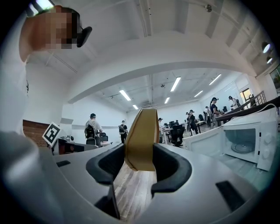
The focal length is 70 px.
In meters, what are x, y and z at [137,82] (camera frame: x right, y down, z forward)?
(-0.086, -1.508, 3.346)

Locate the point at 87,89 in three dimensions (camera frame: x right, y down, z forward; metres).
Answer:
(-1.216, -0.513, 1.277)

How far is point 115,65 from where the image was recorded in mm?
1226

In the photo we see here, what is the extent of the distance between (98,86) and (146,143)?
1.62 meters

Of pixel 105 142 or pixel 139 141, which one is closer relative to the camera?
pixel 139 141

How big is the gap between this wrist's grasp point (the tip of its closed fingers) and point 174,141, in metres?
2.55

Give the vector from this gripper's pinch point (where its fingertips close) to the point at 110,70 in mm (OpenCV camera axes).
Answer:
(-609, -926, 1118)

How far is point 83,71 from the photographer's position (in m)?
1.49

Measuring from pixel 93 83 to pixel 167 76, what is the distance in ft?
12.28

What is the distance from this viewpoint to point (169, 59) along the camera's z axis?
3.356ft

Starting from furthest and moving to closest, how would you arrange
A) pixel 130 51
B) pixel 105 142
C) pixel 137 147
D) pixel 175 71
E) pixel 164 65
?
1. pixel 175 71
2. pixel 105 142
3. pixel 130 51
4. pixel 164 65
5. pixel 137 147

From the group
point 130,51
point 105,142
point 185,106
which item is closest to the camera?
point 130,51

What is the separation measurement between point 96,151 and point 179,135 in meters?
2.58

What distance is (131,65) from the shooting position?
3.755 feet

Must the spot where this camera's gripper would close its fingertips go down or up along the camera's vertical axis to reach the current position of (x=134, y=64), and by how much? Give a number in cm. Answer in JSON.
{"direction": "up", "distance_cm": 96.8}

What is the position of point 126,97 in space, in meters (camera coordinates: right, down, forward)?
(-0.657, -0.735, 3.513)

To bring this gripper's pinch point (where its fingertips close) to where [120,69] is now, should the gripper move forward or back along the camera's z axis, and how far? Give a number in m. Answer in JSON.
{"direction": "forward", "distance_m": 1.064}

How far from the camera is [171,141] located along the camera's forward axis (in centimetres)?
217.1

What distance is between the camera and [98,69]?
51.82 inches

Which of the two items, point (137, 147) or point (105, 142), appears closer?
point (137, 147)

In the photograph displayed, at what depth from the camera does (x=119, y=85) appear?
10.666 feet

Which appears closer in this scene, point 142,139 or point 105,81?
point 142,139

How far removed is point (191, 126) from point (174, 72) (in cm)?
314.5

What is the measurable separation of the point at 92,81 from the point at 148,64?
1.29 m

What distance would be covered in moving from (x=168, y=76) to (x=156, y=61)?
9.647 feet

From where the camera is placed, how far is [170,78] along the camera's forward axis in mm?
3617

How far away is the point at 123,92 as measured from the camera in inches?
118.46
